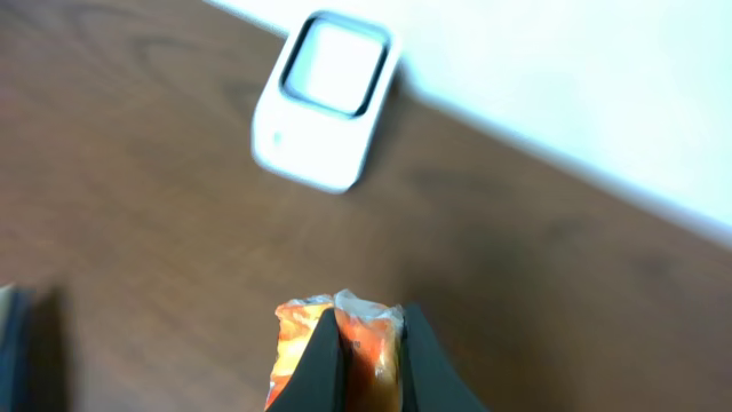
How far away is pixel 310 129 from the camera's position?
10.91 inches

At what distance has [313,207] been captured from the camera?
31.6cm

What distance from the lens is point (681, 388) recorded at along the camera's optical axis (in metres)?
0.29

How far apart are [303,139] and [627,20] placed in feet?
0.84

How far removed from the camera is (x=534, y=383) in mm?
274

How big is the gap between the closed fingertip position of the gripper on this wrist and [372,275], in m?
0.20

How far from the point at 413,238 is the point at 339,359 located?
254mm

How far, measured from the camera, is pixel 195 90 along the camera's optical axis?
1.174 ft

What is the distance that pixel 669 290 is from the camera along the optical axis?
0.34 m

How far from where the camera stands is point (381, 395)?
0.257 feet

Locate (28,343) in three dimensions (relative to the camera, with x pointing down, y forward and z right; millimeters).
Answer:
(87, 229, -209)

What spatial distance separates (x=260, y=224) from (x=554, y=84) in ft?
0.93

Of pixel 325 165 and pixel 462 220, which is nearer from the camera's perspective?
pixel 325 165

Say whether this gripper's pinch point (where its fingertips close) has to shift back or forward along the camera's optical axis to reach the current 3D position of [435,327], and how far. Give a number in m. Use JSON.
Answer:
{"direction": "forward", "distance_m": 0.187}

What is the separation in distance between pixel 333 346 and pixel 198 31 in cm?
43.1

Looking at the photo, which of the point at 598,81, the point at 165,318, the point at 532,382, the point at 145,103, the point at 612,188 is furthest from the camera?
the point at 612,188

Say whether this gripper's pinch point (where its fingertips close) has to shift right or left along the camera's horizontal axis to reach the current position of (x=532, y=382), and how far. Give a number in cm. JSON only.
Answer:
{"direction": "right", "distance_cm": 12.7}

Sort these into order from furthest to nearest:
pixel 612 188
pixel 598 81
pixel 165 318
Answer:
1. pixel 612 188
2. pixel 598 81
3. pixel 165 318

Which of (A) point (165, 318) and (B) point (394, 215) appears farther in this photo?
(B) point (394, 215)

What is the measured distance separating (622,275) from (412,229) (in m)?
0.20

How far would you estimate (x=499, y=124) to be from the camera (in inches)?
15.13

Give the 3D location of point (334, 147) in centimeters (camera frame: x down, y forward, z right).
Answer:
(-4.4, 28.5, -2.1)

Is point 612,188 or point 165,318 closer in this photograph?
point 165,318

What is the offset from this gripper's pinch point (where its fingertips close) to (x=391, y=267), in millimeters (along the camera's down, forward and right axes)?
(16, 206, 24)

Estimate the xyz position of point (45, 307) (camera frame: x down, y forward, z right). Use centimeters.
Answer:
(6.8, 24.1, -20.9)

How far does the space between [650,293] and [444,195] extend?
8.13 inches

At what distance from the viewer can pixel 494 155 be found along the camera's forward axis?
386 mm
